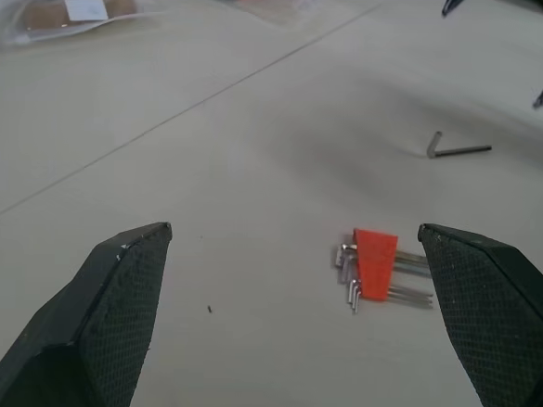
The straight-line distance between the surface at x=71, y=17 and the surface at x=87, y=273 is 432 millimeters.
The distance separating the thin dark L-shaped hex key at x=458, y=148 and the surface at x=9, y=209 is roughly 350 millimeters.
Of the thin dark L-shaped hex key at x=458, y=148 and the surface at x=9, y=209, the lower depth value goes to the surface at x=9, y=209.
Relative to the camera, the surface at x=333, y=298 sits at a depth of 217 millimeters.
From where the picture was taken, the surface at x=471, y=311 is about 79 millimeters away.
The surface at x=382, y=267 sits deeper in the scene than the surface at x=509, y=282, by 160 millimeters.
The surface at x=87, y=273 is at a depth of 67 millimeters.
